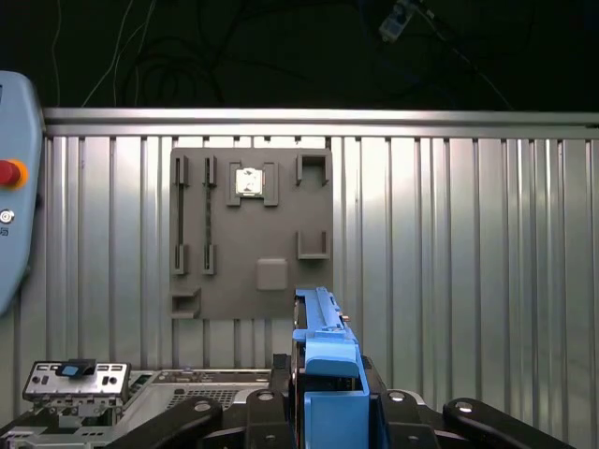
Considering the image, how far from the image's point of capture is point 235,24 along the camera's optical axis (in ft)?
4.235

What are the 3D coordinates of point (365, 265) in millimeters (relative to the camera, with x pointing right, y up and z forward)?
(85, -47, 481)

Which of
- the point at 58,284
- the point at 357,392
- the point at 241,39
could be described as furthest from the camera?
the point at 241,39

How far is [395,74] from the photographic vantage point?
130.7cm

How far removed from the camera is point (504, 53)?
4.326ft

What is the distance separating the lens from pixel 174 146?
18.72 inches

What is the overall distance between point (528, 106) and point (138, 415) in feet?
4.985

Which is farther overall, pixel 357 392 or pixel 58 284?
pixel 58 284

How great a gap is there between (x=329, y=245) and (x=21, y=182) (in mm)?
370

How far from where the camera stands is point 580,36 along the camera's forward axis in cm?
133.2

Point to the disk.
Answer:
(318, 323)

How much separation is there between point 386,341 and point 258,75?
109.6cm

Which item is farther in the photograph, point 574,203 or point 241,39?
point 241,39

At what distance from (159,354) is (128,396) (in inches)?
3.39

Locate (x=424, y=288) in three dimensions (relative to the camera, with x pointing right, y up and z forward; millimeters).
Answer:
(163, -78, 483)

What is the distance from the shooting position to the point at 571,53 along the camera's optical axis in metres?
1.330

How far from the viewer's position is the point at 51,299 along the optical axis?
0.464m

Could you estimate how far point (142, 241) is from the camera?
0.469m
